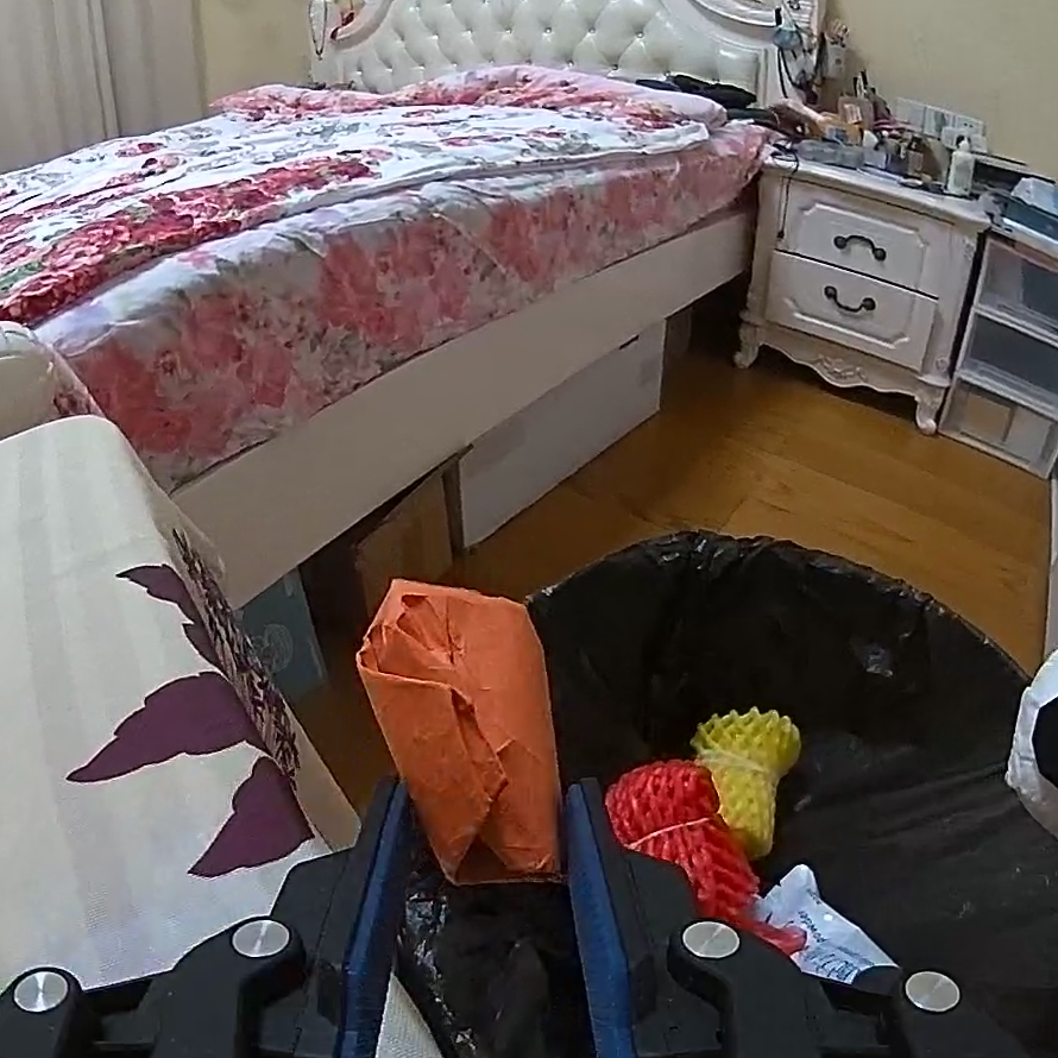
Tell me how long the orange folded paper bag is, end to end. 0.051 meters
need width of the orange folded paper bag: 0.027 meters
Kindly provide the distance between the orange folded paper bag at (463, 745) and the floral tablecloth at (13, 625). 0.169 meters
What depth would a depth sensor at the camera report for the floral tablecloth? 0.196 meters
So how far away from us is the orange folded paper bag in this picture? 0.113 meters
